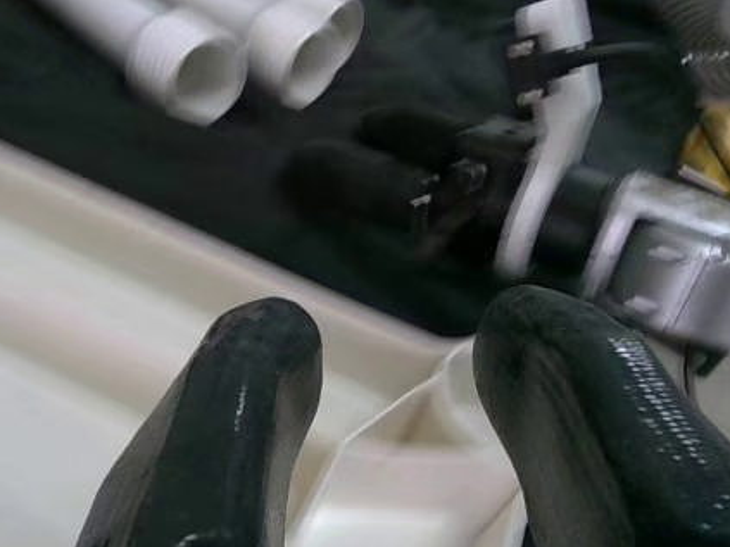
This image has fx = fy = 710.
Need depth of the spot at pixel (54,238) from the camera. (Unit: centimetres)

22.9

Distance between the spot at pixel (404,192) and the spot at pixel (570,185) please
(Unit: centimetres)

6.7

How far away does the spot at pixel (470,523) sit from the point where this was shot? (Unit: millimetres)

209

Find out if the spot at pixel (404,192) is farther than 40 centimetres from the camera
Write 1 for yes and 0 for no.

0

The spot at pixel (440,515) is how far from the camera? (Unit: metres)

0.208

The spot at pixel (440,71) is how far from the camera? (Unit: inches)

17.6

